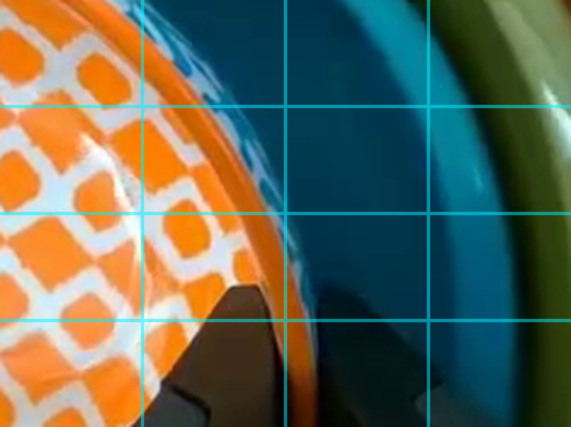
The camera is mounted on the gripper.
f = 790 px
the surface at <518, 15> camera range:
4.6 inches
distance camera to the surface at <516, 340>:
4.5 inches
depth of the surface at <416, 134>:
4.9 inches
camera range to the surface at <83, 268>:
5.3 inches
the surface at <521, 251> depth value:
4.6 inches
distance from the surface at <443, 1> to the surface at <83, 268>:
2.9 inches
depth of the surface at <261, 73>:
5.5 inches
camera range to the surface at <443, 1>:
4.9 inches
